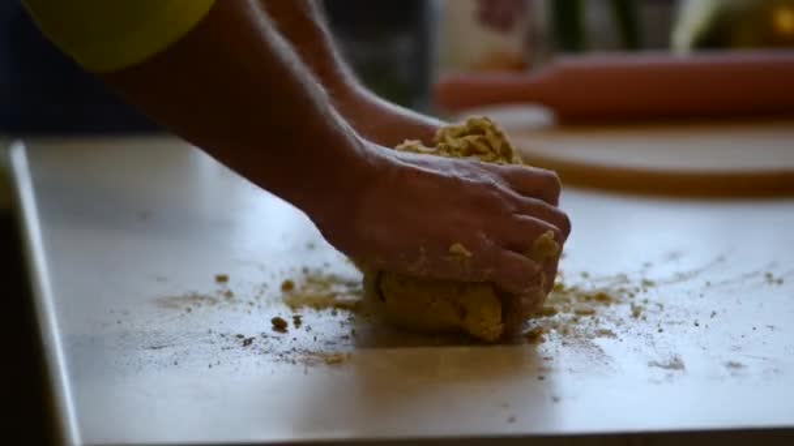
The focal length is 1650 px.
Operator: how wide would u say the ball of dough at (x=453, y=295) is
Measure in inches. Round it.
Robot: Roughly 4 in.
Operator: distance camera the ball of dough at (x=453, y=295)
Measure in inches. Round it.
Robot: Roughly 35 in.
